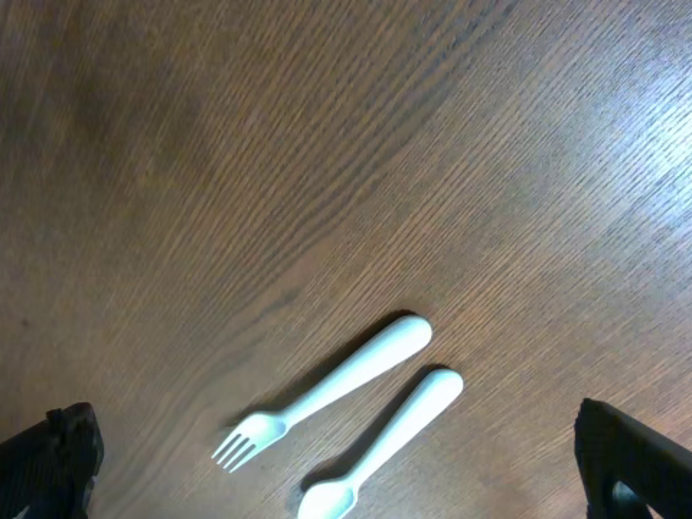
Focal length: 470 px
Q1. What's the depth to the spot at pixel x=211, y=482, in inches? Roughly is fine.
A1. 12 in

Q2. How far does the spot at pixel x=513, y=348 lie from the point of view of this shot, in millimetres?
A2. 258 mm

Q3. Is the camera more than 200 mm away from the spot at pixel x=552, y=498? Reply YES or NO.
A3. YES

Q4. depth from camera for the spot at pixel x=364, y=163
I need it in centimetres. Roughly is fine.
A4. 21 cm

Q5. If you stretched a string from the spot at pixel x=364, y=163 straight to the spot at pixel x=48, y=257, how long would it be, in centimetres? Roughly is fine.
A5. 17 cm

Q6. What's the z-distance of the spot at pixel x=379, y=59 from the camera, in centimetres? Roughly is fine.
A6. 19 cm

